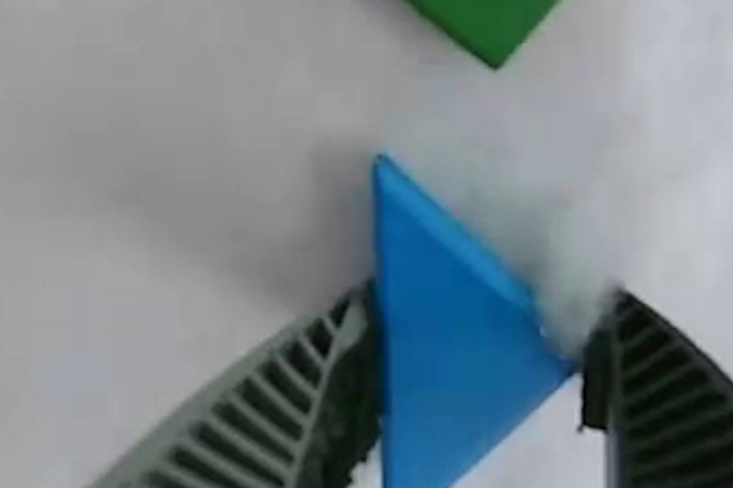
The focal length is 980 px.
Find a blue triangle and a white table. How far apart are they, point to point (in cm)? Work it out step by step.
Blue triangle: pixel (449, 376), depth: about 11.5 cm
White table: pixel (1, 61), depth: about 11.0 cm
Difference in the image plane: about 6.2 cm
Depth difference = 11.5 - 11.0 = 0.5 cm
Total distance = sqrt(difference in the image plane^2 + depth difference^2) = sqrt(6.2^2 + 0.5^2) = 6.2 cm
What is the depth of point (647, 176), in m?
0.117
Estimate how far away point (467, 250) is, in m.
0.112
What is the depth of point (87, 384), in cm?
12.2
